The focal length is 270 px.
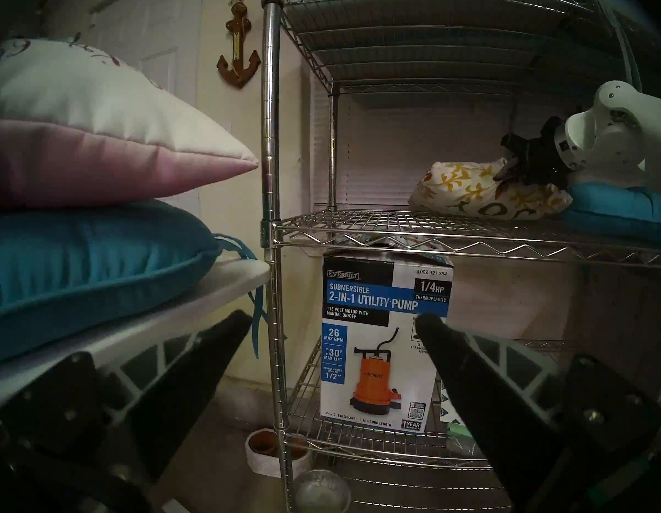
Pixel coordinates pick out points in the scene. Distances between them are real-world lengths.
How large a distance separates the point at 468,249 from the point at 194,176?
32.2 centimetres

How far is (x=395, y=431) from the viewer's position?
479 millimetres

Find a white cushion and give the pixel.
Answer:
[473, 190]

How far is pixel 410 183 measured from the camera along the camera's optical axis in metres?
0.877

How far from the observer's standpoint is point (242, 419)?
113.1 centimetres

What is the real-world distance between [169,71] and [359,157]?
2.794ft

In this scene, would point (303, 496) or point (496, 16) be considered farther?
point (303, 496)

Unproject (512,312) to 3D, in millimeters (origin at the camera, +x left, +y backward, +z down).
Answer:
(-596, -825, 185)

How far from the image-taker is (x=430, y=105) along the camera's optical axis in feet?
2.642

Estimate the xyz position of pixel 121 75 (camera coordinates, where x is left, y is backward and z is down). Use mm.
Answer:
(145, -151, -125)

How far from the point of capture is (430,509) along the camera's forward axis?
674 mm

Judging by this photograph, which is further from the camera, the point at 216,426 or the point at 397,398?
the point at 216,426

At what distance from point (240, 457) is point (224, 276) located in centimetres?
104.5

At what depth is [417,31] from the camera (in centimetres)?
43.0

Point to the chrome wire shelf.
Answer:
(401, 241)

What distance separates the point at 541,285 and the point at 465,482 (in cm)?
70.4

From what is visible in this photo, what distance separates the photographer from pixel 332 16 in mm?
399

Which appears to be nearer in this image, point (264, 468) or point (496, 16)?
point (496, 16)

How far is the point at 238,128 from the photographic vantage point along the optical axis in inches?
35.16
